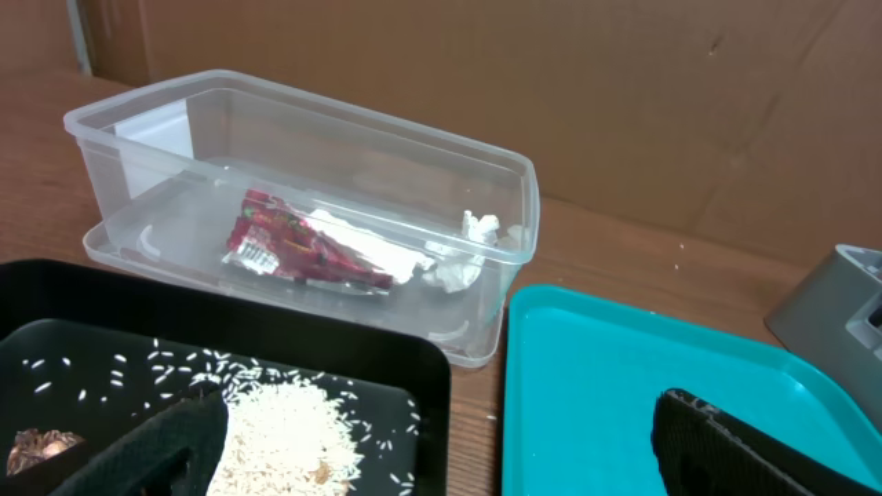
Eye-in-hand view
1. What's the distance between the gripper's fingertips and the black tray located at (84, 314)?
0.283 m.
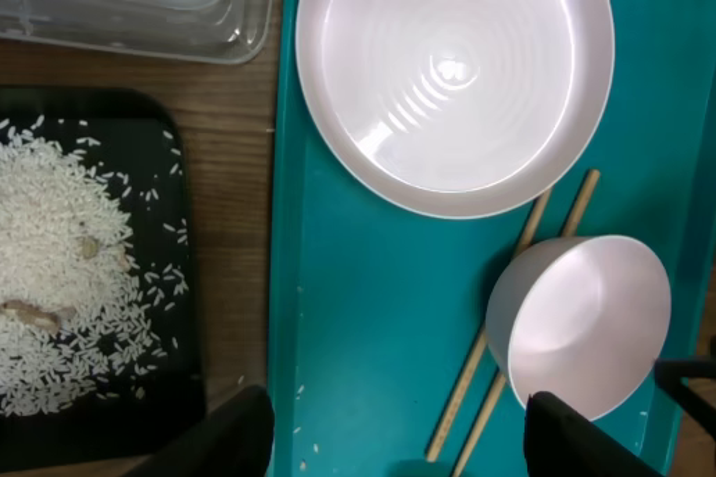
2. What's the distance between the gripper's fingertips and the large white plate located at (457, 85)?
0.222 m.
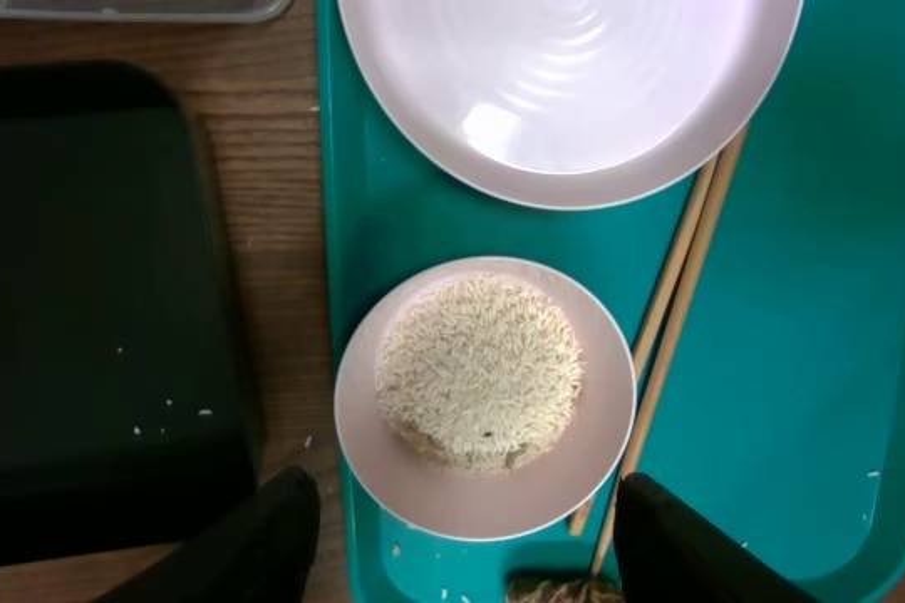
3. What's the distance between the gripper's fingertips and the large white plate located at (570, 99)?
0.190 m.
